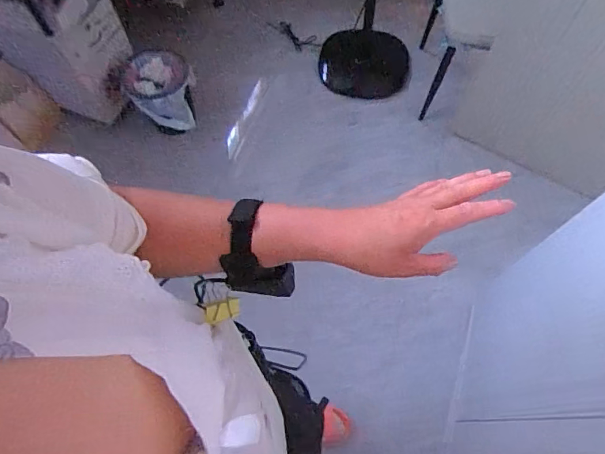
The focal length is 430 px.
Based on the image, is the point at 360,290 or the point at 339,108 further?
the point at 339,108

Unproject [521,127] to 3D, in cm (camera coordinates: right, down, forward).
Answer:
(79.1, -36.2, 155.5)

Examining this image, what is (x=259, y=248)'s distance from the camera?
1.291 feet

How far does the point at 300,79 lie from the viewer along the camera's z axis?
80.50 inches

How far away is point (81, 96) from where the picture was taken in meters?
1.614

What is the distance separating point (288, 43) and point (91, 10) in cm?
88.2

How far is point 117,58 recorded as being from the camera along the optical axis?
1565mm

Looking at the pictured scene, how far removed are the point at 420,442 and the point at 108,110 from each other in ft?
5.253

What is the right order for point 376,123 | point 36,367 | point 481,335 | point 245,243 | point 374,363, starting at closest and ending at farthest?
point 36,367
point 245,243
point 481,335
point 374,363
point 376,123

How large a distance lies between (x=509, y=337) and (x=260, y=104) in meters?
1.511

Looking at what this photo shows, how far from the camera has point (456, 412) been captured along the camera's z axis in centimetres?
123.8

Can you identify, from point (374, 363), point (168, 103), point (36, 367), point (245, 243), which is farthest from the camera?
point (168, 103)

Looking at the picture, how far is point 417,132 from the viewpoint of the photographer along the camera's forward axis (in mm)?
1824

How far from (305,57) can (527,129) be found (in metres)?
1.037

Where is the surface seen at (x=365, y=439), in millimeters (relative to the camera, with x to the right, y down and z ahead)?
(192, 653, 1321)

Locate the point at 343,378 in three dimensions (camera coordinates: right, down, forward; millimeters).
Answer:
(139, 514, 1454)

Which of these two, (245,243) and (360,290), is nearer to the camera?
(245,243)

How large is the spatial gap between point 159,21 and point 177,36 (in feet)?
0.271

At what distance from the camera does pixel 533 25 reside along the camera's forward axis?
4.432 feet

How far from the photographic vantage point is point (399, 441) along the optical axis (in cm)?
128.6

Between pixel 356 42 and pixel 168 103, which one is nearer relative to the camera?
pixel 168 103

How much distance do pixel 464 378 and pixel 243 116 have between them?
58.33 inches

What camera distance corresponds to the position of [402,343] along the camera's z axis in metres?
1.436
